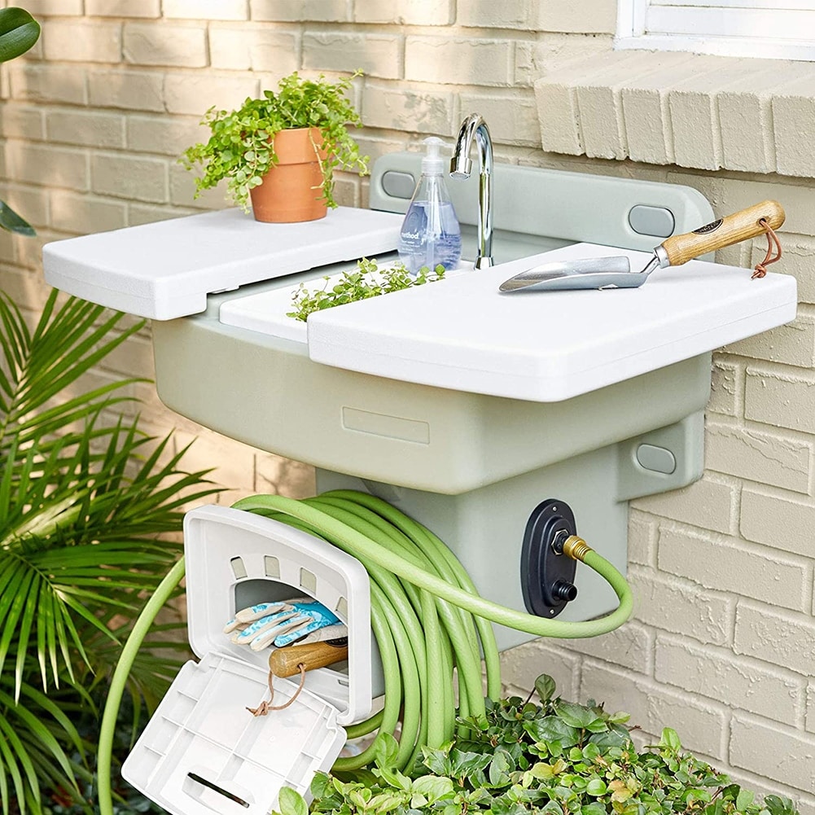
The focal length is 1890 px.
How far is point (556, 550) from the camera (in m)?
2.276
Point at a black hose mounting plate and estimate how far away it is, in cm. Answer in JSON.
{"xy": [546, 559], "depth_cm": 227.0}
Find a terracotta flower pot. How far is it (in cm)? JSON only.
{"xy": [291, 180], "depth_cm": 246.9}
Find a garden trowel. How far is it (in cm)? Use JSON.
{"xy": [660, 256], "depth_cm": 214.6}
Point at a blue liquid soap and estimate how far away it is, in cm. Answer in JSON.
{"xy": [431, 219], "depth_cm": 234.4}
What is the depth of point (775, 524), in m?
2.346
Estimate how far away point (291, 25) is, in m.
2.736
